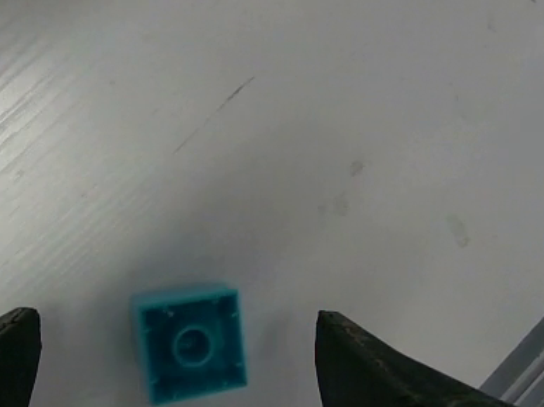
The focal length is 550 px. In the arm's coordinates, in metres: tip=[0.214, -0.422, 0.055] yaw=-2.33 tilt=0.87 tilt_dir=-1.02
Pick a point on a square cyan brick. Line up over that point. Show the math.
Square cyan brick: at (187, 329)
Going straight down, the gripper lands at: (159, 311)
Offset right in the picture ~ 0.008 m
Offset up in the picture ~ -0.006 m
Picture right, in the arm's axes = (cos(yaw), sin(yaw)) = (cos(-2.33), sin(-2.33)) = (-0.688, -0.725)
Picture up, in the arm's axes = (-sin(yaw), cos(yaw)) = (0.725, -0.688)
Move = offset right * picture right + offset up * picture up = 0.008 * (-0.688, -0.725) + (-0.006) * (0.725, -0.688) = (-0.010, -0.002) m
New position = tip + move = (0.214, -0.422) + (-0.010, -0.002) = (0.204, -0.424) m
Distance to move = sqrt((-0.010)**2 + (-0.002)**2) = 0.010 m
Lined up to begin with (within 0.02 m)? 0.010 < 0.02, so yes
